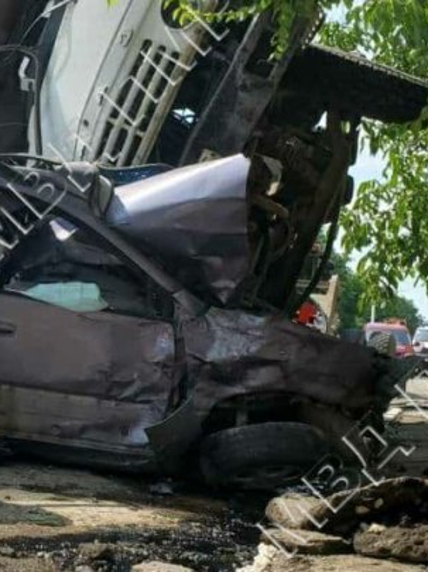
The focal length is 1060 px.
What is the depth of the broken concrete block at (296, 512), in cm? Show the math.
Endpoints: (267, 503), (327, 513)
Real span: about 25.0 cm
Span in the image = sqrt((327 - 267)^2 + (513 - 503)^2) = 61 px
Depth = focal length * real span / span in the image = 1060 * 25.0 / 61 = 434.4 cm
